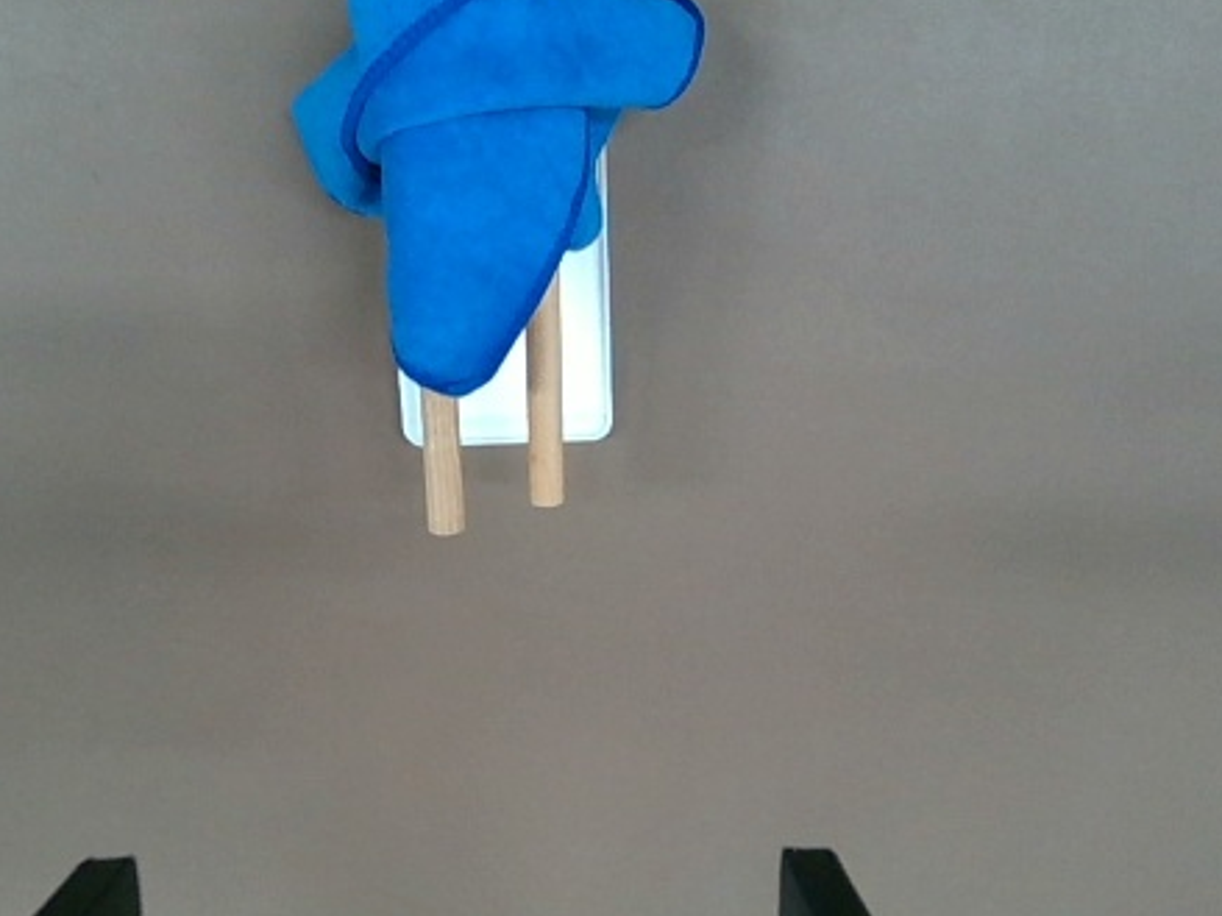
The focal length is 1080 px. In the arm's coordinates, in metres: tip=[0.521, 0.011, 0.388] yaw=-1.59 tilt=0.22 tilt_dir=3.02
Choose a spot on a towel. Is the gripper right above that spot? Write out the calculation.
Towel: at (460, 123)
Spot straight below the gripper: (523, 400)
Gap right in the picture ≈ -0.018 m
Gap up in the picture ≈ 0.109 m
Picture right, in the arm's axes = (cos(yaw), sin(yaw)) = (cos(-1.59), sin(-1.59)) = (-0.019, -1.000)
Picture up, in the arm's axes = (-sin(yaw), cos(yaw)) = (1.000, -0.019)
Move = gap right × picture right + gap up × picture up = -0.018 × (-0.019, -1.000) + 0.109 × (1.000, -0.019) = (0.109, 0.016) m
Target = tip + move = (0.521, 0.011) + (0.109, 0.016) = (0.630, 0.027) m
Distance to move = √(0.109² + 0.016²) = 0.110 m
Lined up (within 0.02 m)? 0.110 ≥ 0.02, so no
